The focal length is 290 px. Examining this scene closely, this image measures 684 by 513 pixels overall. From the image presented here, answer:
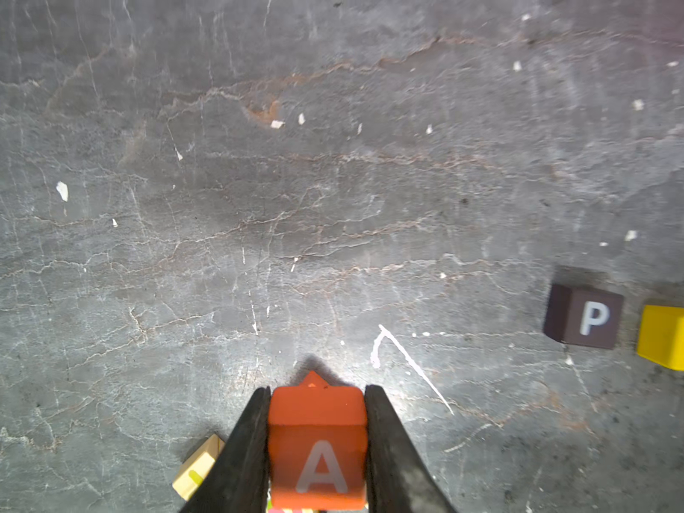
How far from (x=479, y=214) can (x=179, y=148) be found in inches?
6.95

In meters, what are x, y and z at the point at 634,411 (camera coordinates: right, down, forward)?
(0.179, 0.089, 0.196)

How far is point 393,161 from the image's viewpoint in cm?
16.6

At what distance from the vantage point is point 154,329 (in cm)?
16.6

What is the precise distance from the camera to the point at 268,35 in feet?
0.498

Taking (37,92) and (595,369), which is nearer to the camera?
(37,92)

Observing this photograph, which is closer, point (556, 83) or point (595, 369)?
point (556, 83)

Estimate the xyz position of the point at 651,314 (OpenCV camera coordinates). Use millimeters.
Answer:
(180, 31, 184)

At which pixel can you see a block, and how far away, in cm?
(317, 448), 8.1 cm

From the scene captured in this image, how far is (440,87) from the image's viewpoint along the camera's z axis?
16.3 cm

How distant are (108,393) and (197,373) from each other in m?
0.057

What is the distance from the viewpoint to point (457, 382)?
0.185 m

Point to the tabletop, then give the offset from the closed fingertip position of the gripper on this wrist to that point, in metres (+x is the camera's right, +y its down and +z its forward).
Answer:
[220, 177], offset (-0.063, -0.089, 0.062)

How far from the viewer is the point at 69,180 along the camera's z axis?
0.152 meters

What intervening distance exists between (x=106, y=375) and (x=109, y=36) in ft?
0.607

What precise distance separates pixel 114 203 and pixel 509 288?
9.35 inches

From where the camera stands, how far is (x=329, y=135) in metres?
0.161

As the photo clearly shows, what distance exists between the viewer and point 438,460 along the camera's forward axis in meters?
0.190
